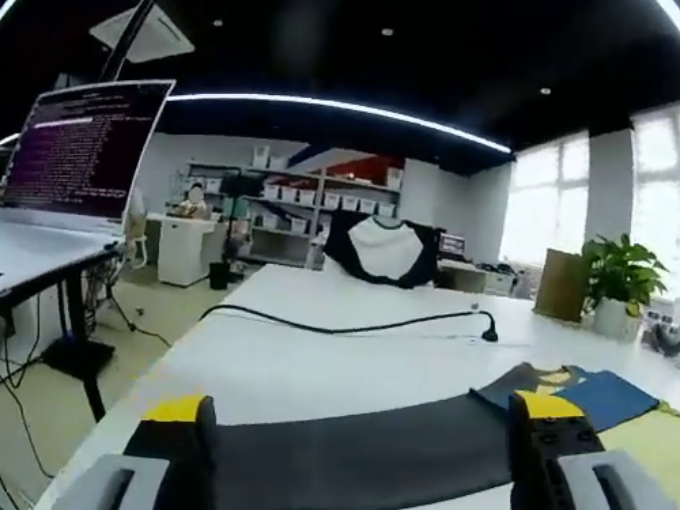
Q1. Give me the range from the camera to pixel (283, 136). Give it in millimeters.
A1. Pixel (283, 136) sits about 5122mm away.

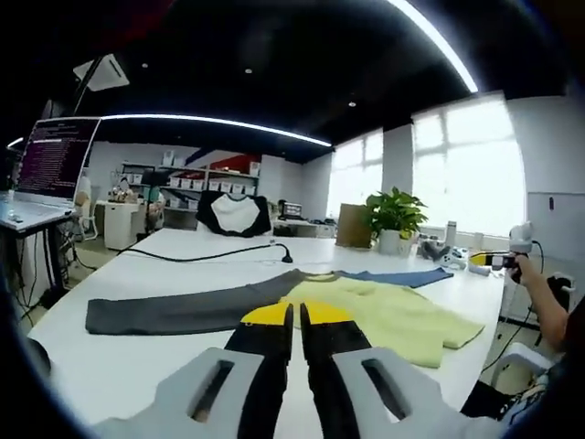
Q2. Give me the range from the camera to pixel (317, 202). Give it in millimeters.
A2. Pixel (317, 202) sits about 5028mm away.

